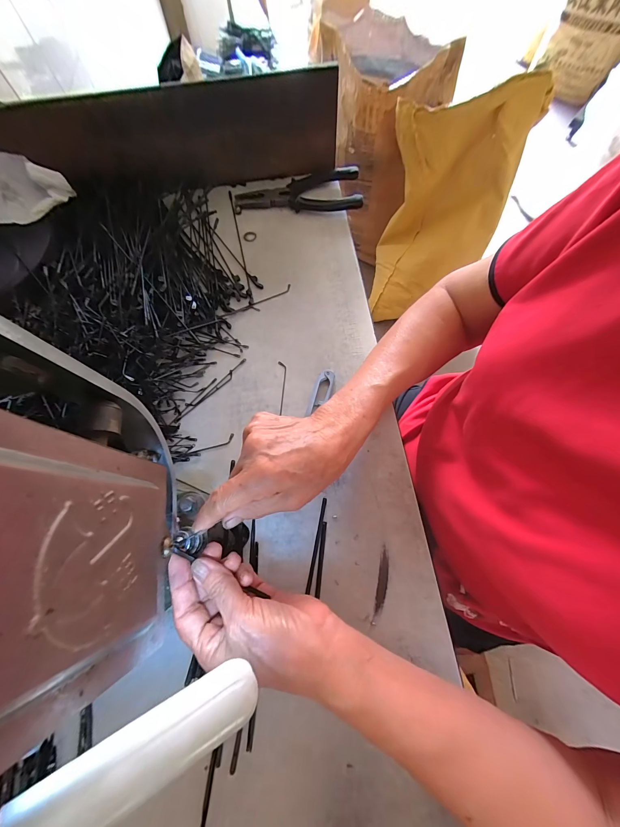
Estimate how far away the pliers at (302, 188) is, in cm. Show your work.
Edges: (237, 212), (360, 193)
Actual size across the line of sight ~ 18.1 cm
Size in the image = sqrt((360 - 237)**2 + (212 - 193)**2) = 124 px
Focal length ~ 300 px
Depth = focal length * actual size / size in the image = 300 * 18.1 / 124 = 43.8 cm
